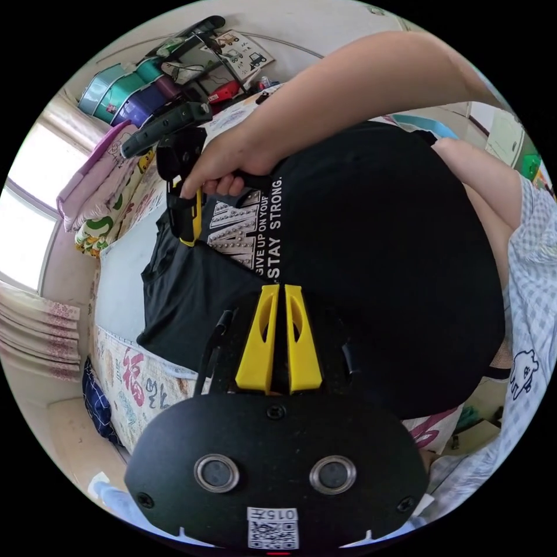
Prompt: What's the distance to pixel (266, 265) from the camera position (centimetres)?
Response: About 24.7 cm

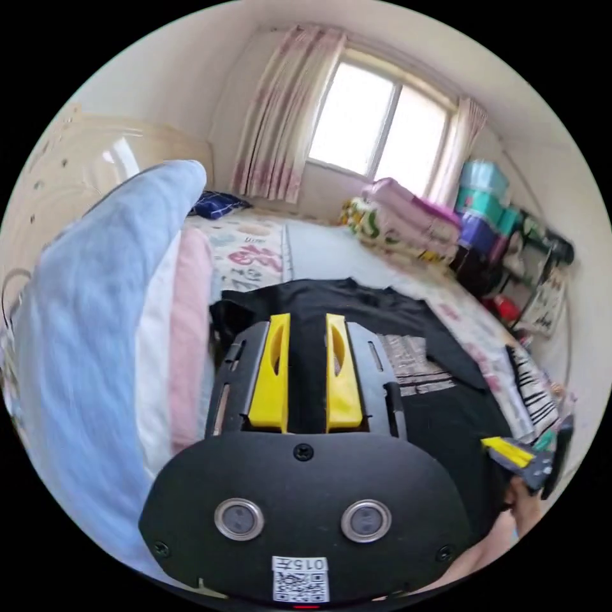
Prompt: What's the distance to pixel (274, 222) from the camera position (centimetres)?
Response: About 110.2 cm

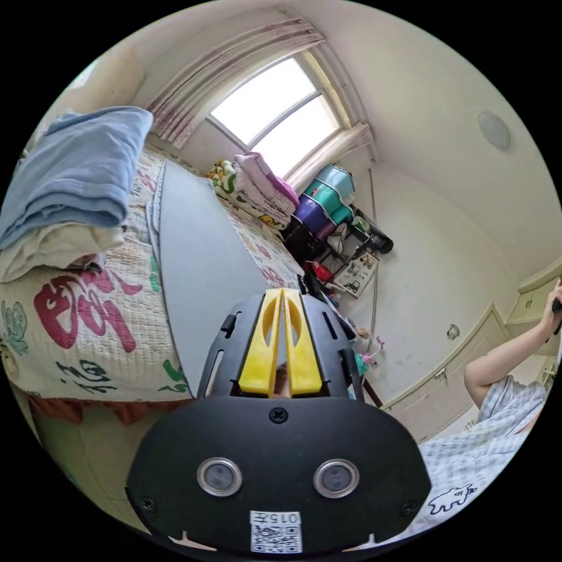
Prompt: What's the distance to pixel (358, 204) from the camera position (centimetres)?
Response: About 257.7 cm

